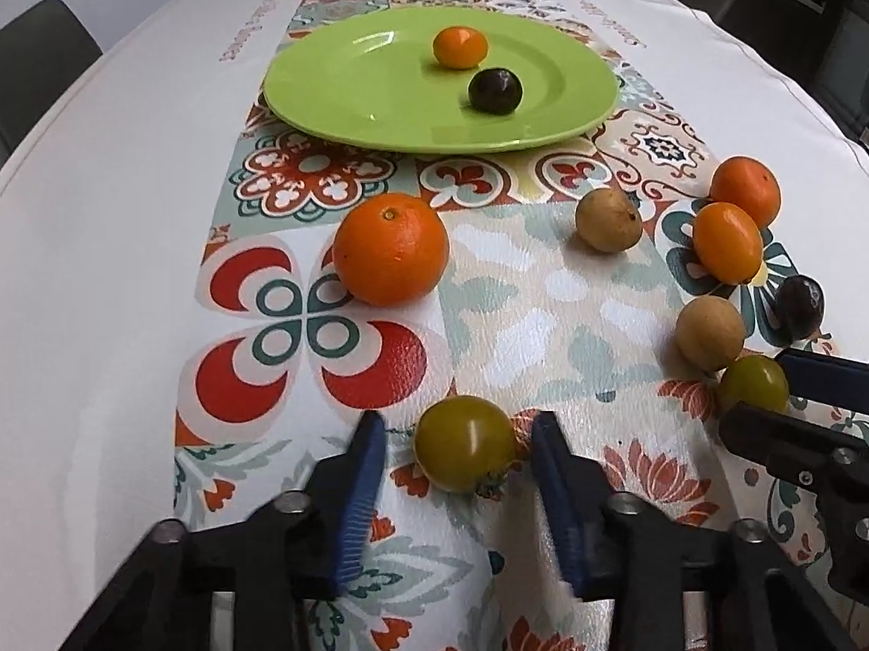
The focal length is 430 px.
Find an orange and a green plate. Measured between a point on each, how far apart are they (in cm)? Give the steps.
Orange: at (390, 245), depth: about 13.4 cm
Green plate: at (363, 79), depth: about 24.2 cm
Gap in the image plane: about 13.2 cm
Depth gap = 24.2 - 13.4 = 10.8 cm
Straight-line distance = sqrt(gap in the image plane^2 + depth gap^2) = sqrt(13.2^2 + 10.8^2) = 17.1 cm
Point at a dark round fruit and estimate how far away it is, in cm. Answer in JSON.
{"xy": [496, 89], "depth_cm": 20.9}
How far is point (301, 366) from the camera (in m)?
0.14
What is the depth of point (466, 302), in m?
0.16
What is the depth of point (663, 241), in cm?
18.4
